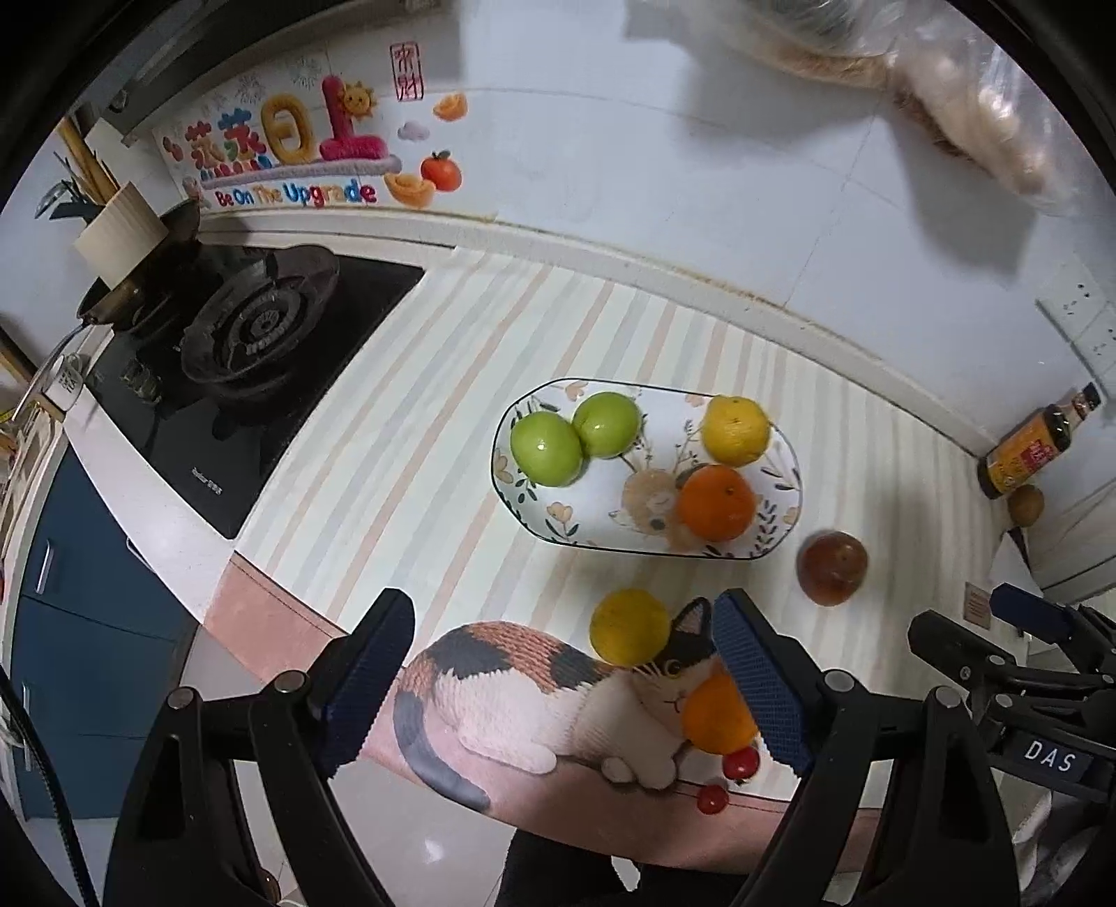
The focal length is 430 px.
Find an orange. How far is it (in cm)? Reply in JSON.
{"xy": [717, 504], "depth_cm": 30.7}
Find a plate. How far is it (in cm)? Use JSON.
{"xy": [785, 458], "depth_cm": 35.8}
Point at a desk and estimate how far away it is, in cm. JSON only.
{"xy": [391, 447], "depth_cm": 37.9}
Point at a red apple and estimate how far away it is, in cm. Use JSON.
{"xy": [832, 567], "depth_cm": 28.9}
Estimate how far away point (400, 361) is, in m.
0.423
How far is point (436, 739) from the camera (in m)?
0.274
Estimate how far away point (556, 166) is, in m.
0.372
